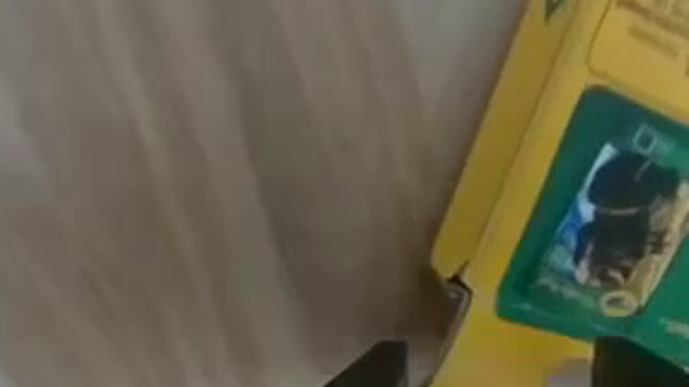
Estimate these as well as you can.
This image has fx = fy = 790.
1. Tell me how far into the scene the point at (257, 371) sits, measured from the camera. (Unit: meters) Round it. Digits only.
0.11
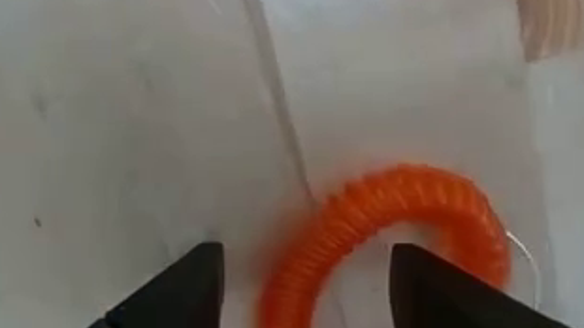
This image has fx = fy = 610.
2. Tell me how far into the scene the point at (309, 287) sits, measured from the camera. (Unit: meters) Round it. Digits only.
0.10
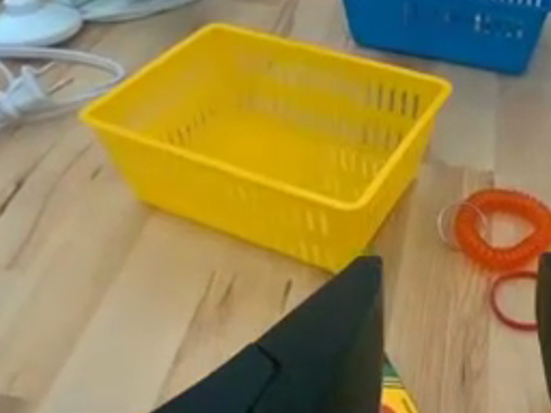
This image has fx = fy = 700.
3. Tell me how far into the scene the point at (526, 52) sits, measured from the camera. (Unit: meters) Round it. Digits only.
0.44
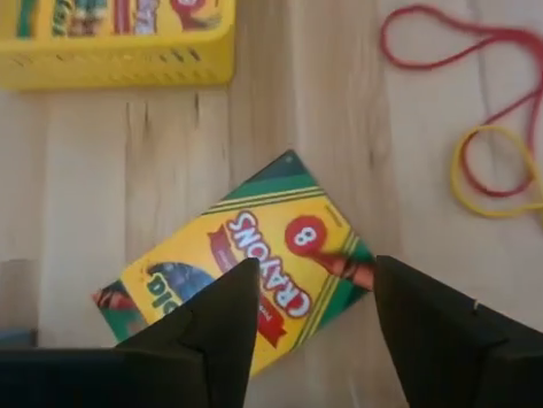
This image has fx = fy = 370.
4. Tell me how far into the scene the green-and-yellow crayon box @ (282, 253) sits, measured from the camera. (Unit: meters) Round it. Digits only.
0.16
